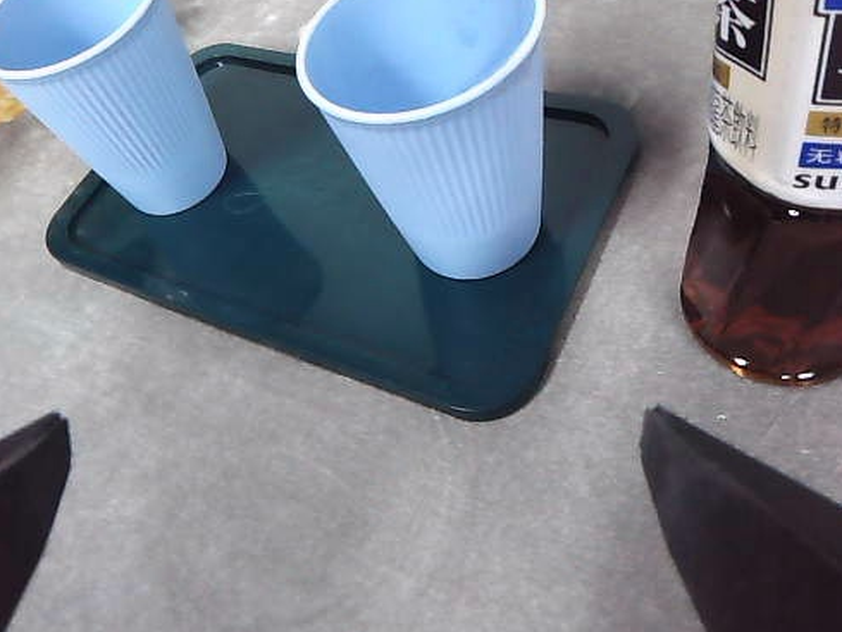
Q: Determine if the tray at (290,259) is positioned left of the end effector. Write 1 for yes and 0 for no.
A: 1
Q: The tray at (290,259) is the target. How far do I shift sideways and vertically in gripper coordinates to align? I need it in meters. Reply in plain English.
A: The alignment correction needed for the tray at (290,259) in the tool frame is 0.029m left and 0.058m down.
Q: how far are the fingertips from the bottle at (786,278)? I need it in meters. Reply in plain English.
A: The bottle at (786,278) is located 0.151m from the end effector's fingertips.
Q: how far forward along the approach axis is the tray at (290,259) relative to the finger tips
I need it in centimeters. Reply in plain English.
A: The approach depth from the fingertips to the tray at (290,259) is about 21.8cm.
